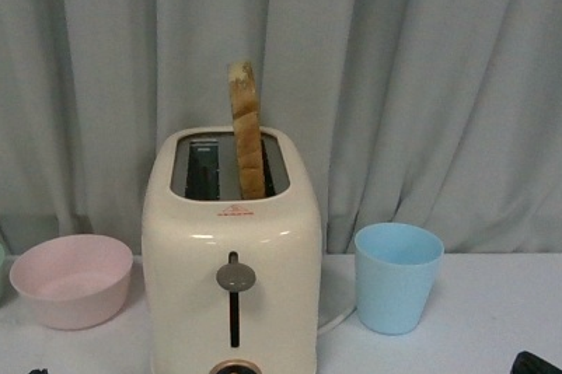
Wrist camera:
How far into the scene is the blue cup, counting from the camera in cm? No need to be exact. 48 centimeters.
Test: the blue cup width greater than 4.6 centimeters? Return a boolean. True
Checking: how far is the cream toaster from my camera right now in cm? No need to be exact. 35 centimeters.
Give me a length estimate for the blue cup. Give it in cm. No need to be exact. 10 centimeters.
